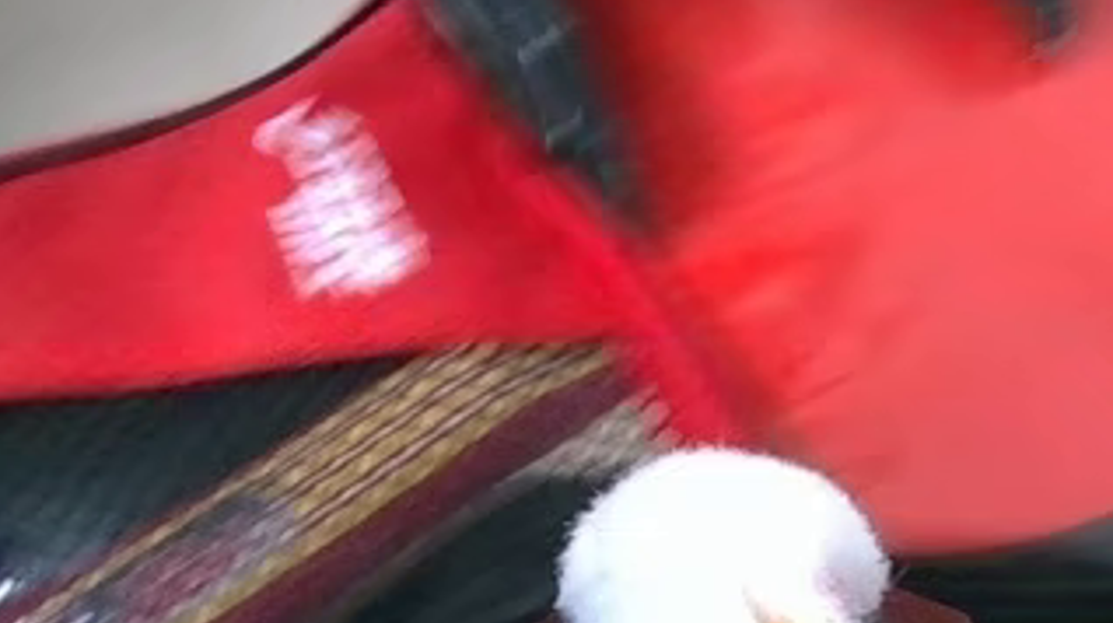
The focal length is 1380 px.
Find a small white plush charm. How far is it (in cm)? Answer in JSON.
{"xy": [722, 572], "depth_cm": 7.8}
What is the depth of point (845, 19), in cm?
22.8
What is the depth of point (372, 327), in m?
0.219
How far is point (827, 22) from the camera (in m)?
0.228
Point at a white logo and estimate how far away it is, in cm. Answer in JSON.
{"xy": [348, 239], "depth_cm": 22.3}
